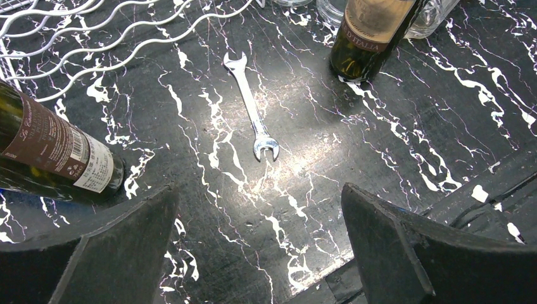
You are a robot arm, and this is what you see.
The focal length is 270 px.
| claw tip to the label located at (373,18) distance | 23.1 centimeters |
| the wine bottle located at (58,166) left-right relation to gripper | Left |
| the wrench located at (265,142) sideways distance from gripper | Right: 0.5 centimeters |
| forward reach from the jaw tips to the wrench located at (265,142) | 15.4 centimeters |
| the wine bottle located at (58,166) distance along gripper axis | 6.1 centimeters |
